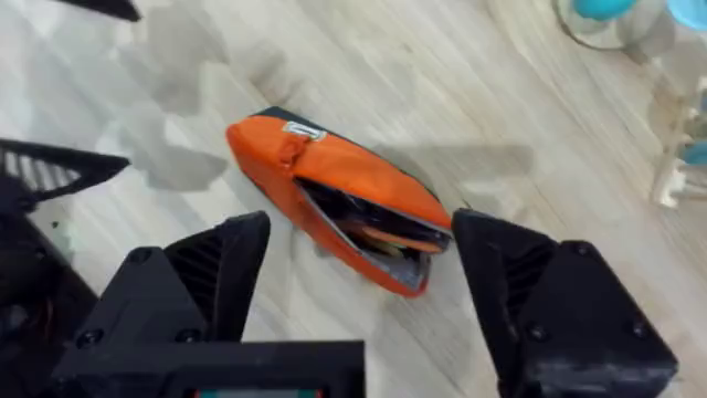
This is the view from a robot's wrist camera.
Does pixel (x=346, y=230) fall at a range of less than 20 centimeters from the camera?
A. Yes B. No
B
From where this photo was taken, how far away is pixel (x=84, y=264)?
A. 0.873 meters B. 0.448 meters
B
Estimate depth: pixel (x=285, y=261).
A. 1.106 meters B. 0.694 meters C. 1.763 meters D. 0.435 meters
D
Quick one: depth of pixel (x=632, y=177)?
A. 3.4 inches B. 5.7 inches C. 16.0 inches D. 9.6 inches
C
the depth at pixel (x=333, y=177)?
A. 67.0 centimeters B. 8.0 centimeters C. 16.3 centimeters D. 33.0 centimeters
D
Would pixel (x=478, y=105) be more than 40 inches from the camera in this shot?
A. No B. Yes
A
